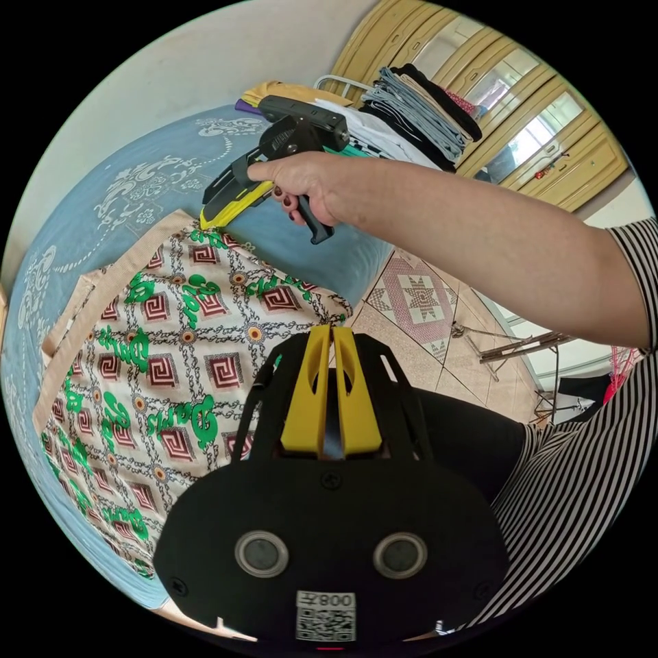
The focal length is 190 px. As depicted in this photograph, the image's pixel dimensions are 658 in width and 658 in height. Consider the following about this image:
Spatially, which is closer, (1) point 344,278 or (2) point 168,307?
(2) point 168,307

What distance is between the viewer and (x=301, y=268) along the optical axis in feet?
1.090

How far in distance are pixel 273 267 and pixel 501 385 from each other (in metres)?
2.325

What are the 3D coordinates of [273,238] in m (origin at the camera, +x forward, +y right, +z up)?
(0.333, -0.112, 0.186)

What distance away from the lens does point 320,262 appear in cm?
34.7

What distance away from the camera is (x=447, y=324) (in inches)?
53.87

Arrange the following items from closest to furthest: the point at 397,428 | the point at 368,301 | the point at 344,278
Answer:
1. the point at 397,428
2. the point at 344,278
3. the point at 368,301

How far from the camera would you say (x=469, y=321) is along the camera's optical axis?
1513 mm

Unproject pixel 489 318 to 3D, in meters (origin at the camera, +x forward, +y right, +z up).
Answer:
(1.701, 1.760, 0.193)

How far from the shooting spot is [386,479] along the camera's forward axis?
0.046m

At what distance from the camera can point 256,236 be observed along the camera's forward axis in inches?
12.74

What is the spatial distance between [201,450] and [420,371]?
1.239m

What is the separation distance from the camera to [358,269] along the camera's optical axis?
379 millimetres

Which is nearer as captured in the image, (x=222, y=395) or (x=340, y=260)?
(x=222, y=395)

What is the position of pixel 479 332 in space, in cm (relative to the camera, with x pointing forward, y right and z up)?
(138.7, 129.5, 2.6)

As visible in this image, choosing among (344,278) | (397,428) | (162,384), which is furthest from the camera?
(344,278)

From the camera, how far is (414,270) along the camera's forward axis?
4.476 feet

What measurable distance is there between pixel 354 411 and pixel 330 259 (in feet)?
1.095

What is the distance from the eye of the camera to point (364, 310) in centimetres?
112.5

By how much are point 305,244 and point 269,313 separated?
0.555 feet

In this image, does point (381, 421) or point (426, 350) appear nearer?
point (381, 421)

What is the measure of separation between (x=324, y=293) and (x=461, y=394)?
151.1 centimetres

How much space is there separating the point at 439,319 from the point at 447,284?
0.426 meters
